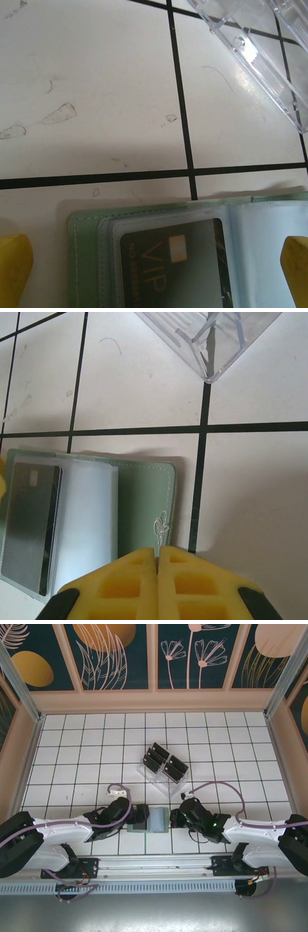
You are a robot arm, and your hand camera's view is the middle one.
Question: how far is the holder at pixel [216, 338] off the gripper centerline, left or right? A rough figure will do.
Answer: Right: 30 millimeters.

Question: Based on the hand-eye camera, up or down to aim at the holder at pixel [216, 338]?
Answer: Up.

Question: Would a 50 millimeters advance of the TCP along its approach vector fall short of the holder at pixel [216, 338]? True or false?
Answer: True.

